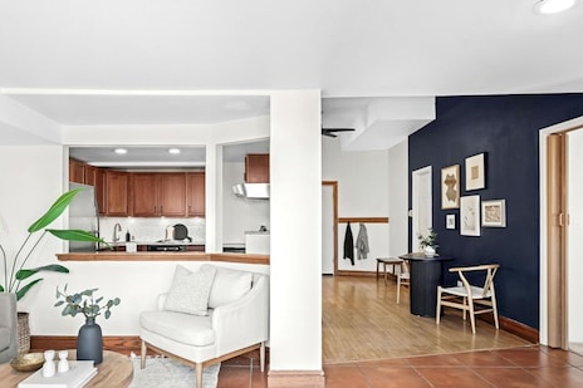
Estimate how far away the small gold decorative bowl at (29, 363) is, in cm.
233.2
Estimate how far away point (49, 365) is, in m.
2.13
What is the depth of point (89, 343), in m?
2.44
